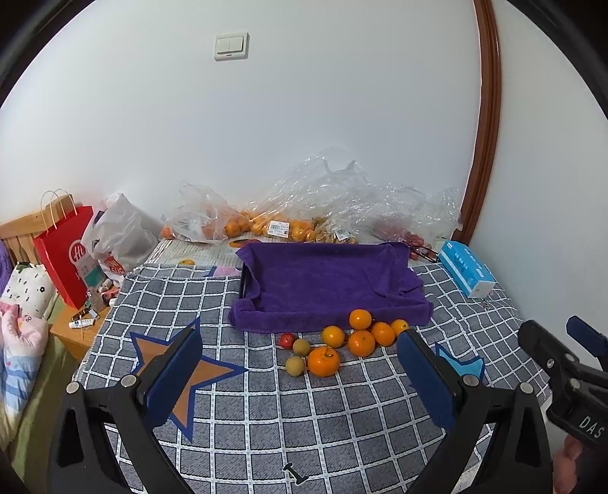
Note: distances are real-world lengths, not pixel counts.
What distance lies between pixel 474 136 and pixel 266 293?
0.812 meters

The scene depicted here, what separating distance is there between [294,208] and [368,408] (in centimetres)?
47.7

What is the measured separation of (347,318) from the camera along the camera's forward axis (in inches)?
13.76

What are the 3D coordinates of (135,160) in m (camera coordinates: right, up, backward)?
(-0.493, 0.311, -0.522)

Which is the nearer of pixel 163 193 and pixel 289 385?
pixel 289 385

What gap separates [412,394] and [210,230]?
489 millimetres

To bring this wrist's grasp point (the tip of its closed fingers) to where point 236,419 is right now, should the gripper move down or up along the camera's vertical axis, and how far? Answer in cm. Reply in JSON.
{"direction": "down", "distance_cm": 15.1}

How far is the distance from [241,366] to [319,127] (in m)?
0.567

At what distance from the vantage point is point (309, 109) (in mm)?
505

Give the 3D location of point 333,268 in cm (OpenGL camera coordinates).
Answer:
(7.2, -0.8, -49.8)

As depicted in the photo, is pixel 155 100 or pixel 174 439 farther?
pixel 155 100

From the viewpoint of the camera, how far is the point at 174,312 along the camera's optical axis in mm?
360

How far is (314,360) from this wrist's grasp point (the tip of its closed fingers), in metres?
0.181

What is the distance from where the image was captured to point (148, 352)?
0.280 metres

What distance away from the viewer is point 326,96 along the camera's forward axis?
485 mm

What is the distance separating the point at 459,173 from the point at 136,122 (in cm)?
102.4

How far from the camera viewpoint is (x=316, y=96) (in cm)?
48.5

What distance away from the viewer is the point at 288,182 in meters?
0.552

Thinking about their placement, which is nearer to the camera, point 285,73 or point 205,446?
point 205,446

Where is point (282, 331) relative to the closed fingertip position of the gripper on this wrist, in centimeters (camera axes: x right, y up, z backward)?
(-2.6, -6.8, -21.6)

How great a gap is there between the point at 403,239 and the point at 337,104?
0.401m

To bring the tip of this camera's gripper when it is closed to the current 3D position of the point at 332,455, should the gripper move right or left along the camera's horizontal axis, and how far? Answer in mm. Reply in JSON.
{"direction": "right", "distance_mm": 37}

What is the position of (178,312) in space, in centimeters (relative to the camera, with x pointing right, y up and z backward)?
(-21.2, -8.4, -36.1)

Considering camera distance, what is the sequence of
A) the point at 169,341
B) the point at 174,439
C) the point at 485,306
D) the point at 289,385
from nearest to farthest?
1. the point at 174,439
2. the point at 289,385
3. the point at 169,341
4. the point at 485,306

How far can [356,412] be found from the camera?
24.5cm

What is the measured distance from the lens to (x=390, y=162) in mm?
593

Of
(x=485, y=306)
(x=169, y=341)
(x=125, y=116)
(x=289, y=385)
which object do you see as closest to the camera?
(x=289, y=385)
